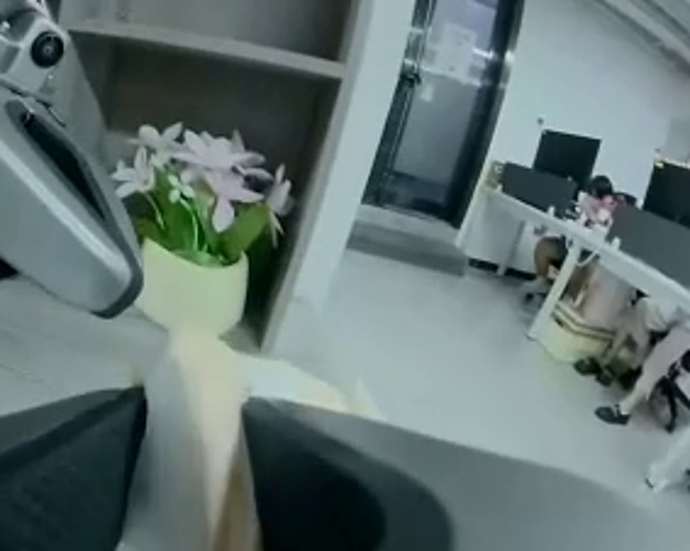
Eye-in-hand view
Tell which is farther away: the spot at (362, 115) or the spot at (37, 313). Reply in plain English.
Answer:
Of the spot at (362, 115) and the spot at (37, 313), the one with the larger depth is the spot at (362, 115).
From where this photo was taken, how far away is the spot at (352, 330)? Reply in plain English.
Answer:
From the lens, the spot at (352, 330) is about 178.4 cm away.
From the camera, how far is the spot at (142, 327)? Reply in plain English.
Answer:
The scene depth at the spot at (142, 327) is 31.0 cm.
